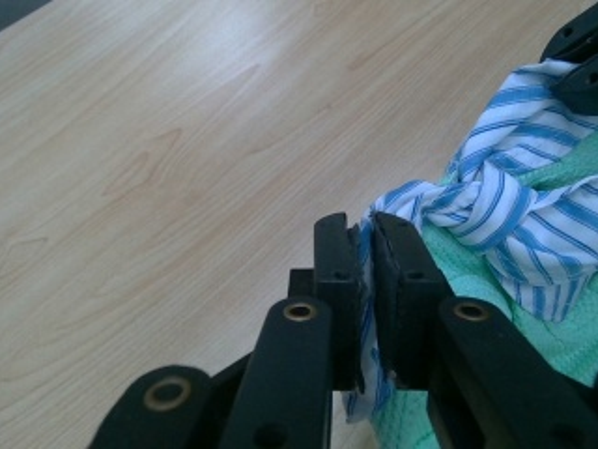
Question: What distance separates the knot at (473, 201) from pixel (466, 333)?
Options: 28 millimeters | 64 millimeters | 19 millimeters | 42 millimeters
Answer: 64 millimeters

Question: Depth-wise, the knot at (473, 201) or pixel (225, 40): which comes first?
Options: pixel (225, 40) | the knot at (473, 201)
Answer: the knot at (473, 201)

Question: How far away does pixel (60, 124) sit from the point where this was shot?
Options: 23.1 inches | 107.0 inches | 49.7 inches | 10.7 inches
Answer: 10.7 inches

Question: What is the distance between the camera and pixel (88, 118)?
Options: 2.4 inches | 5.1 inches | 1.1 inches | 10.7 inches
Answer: 10.7 inches

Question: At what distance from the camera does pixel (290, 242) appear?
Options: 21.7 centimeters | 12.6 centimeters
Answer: 21.7 centimeters

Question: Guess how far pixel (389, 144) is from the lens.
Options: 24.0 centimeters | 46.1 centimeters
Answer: 24.0 centimeters

